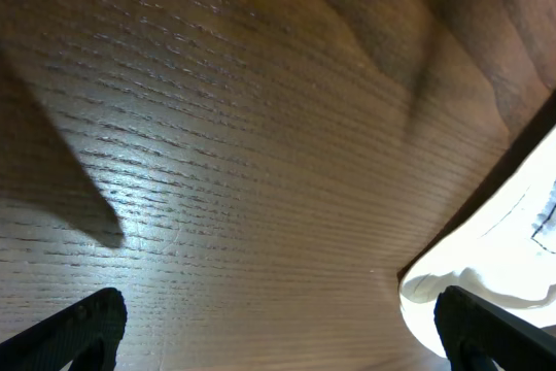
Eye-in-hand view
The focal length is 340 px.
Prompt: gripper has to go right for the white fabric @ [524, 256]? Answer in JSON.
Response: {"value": true}

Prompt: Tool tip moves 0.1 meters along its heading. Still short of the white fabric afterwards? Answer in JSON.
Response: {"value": false}

